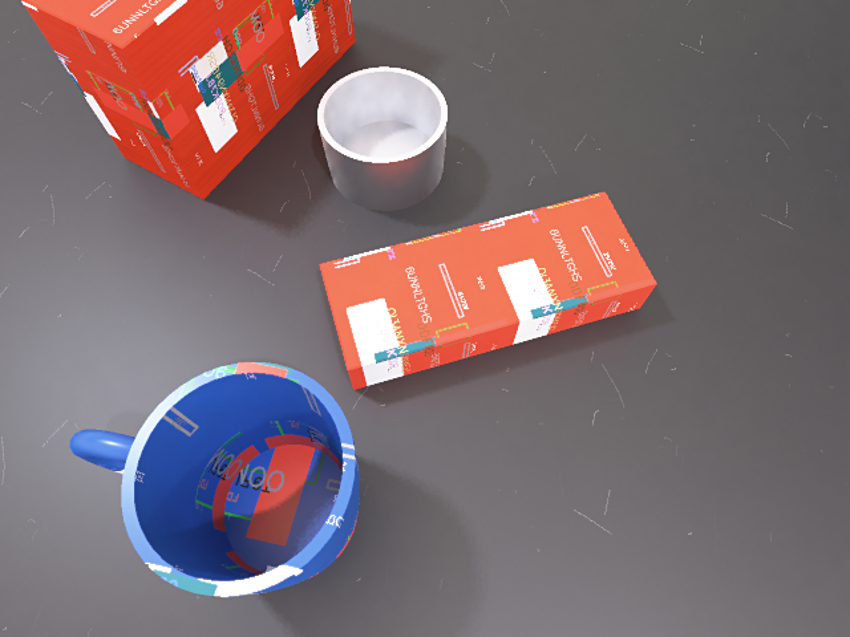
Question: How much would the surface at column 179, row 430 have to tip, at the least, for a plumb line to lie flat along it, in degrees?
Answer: 3

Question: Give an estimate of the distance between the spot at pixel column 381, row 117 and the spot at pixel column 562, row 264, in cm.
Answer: 16.0

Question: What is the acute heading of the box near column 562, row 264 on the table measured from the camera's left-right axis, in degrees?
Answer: 17

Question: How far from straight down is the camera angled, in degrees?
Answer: 27

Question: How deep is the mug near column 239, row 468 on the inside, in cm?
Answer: 7.9

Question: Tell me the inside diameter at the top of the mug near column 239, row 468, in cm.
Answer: 7.2

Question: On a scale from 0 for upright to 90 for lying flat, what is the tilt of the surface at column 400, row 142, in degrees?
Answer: 90

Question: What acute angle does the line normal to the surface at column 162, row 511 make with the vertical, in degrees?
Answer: 86

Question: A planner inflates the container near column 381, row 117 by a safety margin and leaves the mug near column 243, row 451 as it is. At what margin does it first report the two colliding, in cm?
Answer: 13.7

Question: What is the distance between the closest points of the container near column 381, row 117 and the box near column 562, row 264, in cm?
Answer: 4.1

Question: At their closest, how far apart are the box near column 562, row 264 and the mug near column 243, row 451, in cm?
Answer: 2.8

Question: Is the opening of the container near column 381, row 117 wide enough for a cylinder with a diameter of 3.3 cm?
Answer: yes

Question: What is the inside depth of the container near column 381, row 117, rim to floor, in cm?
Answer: 3.8

